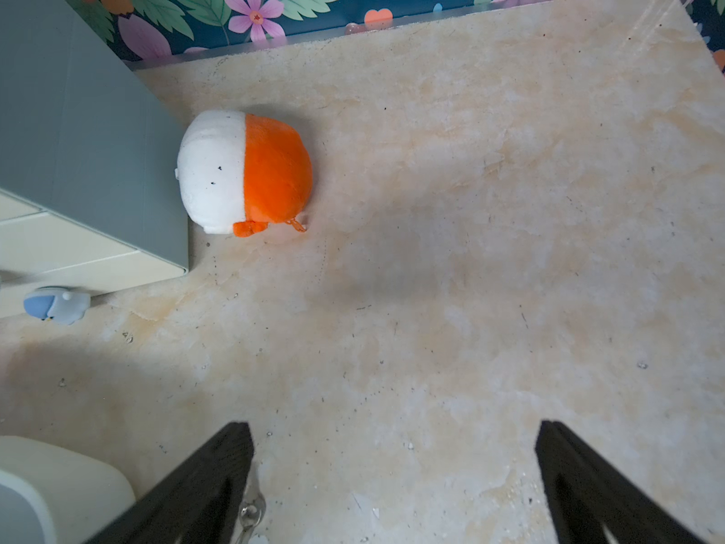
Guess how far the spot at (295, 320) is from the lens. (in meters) About 0.245 m.
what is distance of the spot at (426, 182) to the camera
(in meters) 0.266 m from the camera.
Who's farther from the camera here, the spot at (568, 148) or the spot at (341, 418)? It would be the spot at (568, 148).
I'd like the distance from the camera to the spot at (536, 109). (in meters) About 0.277 m.
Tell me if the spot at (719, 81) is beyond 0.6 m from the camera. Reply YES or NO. NO
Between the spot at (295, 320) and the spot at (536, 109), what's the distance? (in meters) Around 0.282 m.
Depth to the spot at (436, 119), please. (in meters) 0.284 m.
